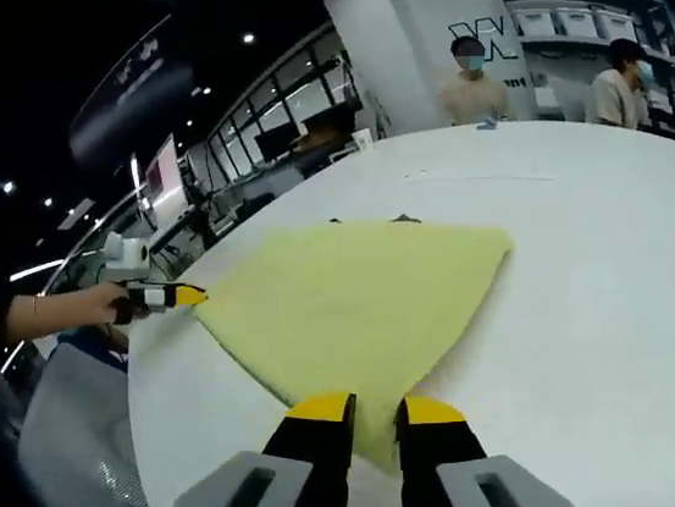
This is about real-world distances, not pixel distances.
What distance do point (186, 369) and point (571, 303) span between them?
372 millimetres

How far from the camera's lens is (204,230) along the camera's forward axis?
0.876 meters

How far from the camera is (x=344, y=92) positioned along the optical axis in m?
2.368

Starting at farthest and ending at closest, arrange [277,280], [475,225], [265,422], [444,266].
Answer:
[277,280] > [475,225] > [444,266] > [265,422]

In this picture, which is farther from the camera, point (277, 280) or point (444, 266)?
point (277, 280)

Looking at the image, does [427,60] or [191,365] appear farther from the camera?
[427,60]

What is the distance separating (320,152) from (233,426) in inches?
92.66

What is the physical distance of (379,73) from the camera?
83.56 inches

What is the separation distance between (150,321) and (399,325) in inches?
21.71

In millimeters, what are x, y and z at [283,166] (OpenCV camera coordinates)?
(-511, -810, 2283)

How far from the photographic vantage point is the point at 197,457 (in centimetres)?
13.4

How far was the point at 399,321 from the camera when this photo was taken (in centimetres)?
15.5

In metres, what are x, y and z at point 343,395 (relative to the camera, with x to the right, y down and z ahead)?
(0.001, 0.061, 0.099)

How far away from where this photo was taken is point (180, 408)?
0.623ft

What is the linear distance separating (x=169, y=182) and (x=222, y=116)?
5.597m

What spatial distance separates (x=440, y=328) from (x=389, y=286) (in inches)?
2.29

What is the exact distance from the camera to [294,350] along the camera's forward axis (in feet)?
0.585

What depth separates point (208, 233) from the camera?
889mm

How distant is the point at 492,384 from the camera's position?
0.108 m

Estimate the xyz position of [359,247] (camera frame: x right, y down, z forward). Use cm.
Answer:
(2.2, -0.6, 26.1)

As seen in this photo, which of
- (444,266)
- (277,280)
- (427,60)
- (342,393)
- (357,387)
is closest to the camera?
(342,393)

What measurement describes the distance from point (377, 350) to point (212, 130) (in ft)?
21.973

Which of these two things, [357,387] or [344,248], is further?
[344,248]
